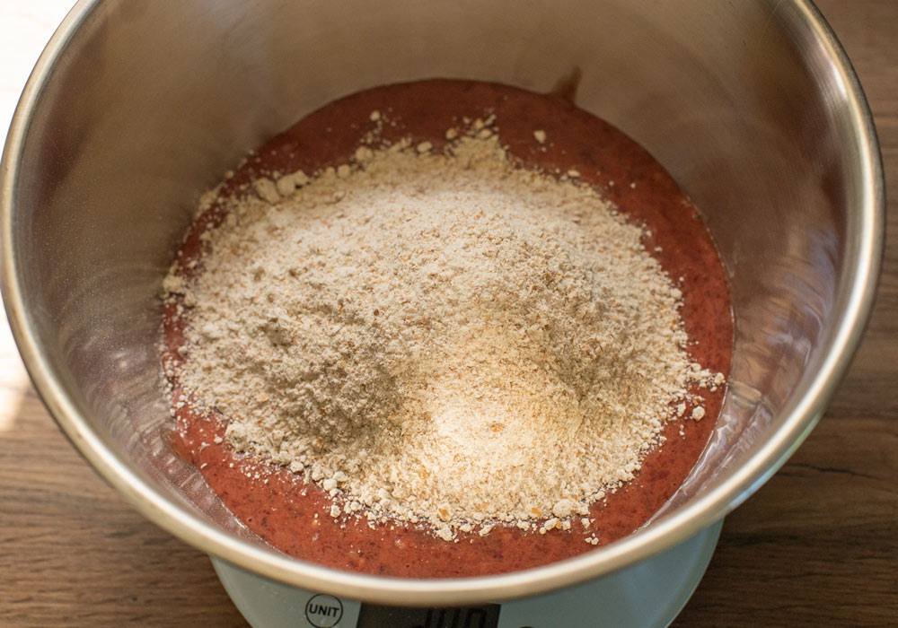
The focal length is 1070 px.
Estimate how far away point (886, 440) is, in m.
0.308
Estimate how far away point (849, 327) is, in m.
0.245
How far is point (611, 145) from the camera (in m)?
0.340
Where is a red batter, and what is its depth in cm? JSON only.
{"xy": [563, 152], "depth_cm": 33.9}
